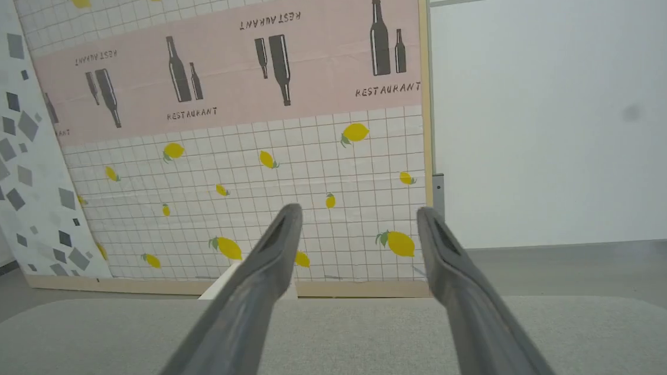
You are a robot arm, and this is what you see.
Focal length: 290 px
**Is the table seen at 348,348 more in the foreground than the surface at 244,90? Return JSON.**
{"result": true}

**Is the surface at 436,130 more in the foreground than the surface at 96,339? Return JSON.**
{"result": false}

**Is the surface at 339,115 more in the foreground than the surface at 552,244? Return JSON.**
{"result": true}

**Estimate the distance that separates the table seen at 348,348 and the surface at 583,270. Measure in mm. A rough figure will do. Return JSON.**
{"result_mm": 1039}

